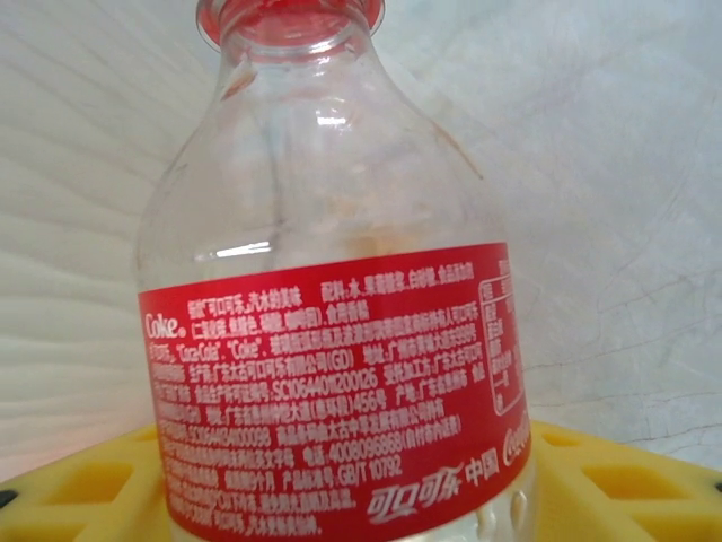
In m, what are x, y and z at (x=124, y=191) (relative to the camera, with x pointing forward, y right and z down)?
(0.135, -0.071, -0.025)

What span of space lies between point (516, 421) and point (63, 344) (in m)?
0.126

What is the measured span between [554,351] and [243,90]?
128 mm

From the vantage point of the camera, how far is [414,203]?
0.062 meters

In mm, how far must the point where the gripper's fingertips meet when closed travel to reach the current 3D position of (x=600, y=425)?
90

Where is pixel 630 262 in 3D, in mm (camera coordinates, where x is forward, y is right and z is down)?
(145, 91, -3)

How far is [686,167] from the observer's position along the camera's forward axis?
14.4 cm

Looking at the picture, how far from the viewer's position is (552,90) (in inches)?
6.60

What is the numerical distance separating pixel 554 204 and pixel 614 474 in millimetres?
111

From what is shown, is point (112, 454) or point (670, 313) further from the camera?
point (670, 313)

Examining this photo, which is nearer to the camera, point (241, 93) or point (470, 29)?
point (241, 93)

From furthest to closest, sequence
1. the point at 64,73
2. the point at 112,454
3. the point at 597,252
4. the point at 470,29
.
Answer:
1. the point at 470,29
2. the point at 597,252
3. the point at 64,73
4. the point at 112,454

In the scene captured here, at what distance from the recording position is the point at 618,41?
161mm

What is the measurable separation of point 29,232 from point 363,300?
0.340 ft

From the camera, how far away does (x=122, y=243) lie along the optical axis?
13.7cm

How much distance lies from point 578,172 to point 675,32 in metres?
0.057

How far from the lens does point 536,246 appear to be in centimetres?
15.9

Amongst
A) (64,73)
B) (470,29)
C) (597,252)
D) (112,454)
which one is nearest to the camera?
(112,454)

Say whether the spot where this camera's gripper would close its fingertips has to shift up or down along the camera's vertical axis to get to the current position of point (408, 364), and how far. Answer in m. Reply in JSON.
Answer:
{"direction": "up", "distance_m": 0.024}

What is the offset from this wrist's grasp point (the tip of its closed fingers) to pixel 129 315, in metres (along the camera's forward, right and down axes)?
(0.052, -0.076, -0.021)

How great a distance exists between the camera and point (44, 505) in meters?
0.060

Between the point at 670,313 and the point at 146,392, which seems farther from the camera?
the point at 146,392

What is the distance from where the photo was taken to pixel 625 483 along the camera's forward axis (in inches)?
2.75

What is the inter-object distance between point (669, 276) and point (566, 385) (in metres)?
0.047

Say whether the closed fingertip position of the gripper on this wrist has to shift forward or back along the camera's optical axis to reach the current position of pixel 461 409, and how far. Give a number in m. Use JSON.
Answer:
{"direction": "back", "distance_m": 0.035}

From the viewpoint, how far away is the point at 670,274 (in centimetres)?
14.0

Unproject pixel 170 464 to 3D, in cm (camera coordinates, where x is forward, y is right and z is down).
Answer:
(6.2, -2.6, 2.7)
